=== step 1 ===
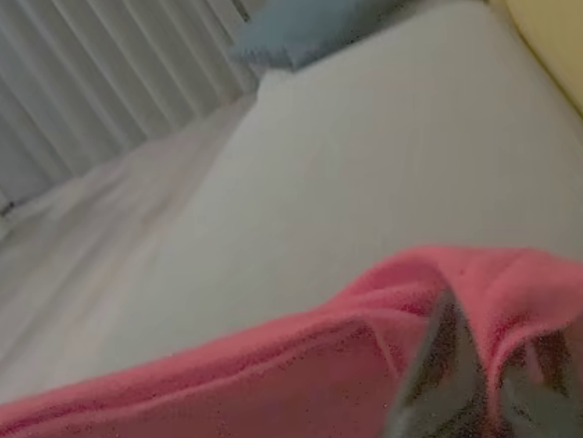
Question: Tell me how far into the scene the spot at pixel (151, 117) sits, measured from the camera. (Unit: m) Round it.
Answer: 3.9

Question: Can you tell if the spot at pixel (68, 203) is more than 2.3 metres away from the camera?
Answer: yep

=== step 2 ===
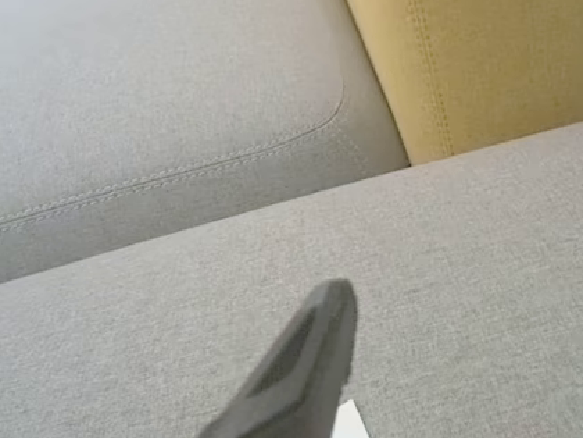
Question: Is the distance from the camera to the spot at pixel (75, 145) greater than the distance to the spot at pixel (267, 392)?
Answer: yep

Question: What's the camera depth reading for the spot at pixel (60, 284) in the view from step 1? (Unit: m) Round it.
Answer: 2.4

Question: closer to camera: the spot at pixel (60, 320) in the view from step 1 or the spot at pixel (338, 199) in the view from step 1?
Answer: spot at pixel (338, 199) in the view from step 1

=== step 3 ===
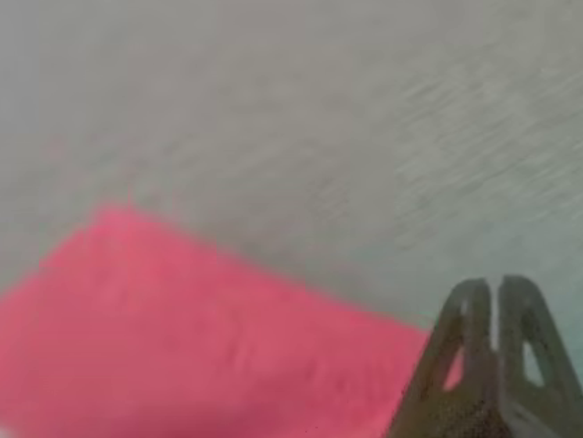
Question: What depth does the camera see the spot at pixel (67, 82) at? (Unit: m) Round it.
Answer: 0.2

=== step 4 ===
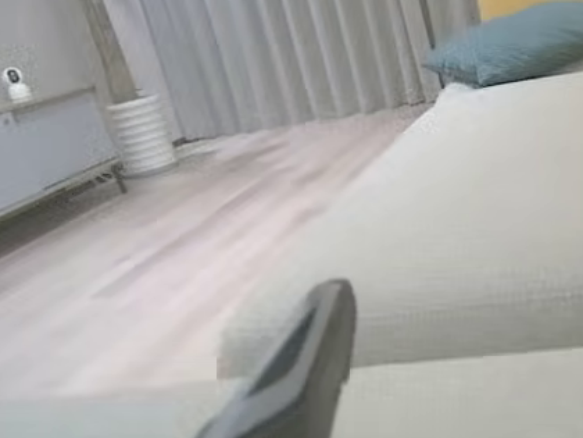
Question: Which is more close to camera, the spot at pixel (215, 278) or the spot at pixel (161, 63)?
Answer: spot at pixel (215, 278)

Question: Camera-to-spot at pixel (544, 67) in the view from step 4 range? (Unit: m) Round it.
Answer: 1.6

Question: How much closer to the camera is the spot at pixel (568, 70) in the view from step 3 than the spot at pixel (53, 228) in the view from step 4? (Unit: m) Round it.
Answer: 2.9

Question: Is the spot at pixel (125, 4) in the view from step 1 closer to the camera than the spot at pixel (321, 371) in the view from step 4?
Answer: nope

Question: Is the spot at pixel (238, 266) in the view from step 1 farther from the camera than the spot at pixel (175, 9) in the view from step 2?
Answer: nope

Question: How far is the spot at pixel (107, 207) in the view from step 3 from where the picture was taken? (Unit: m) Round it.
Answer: 0.2

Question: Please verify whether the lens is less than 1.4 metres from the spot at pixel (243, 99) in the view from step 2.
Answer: yep

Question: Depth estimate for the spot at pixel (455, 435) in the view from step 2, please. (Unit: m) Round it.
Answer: 0.2

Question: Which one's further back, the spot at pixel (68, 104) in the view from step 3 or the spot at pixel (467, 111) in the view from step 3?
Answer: spot at pixel (68, 104) in the view from step 3

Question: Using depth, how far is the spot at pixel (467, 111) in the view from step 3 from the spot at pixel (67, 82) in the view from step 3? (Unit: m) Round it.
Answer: 0.1

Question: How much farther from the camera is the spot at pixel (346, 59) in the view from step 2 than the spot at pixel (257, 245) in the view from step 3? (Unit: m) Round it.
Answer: 0.5

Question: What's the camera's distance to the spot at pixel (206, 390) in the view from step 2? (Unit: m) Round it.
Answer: 0.3

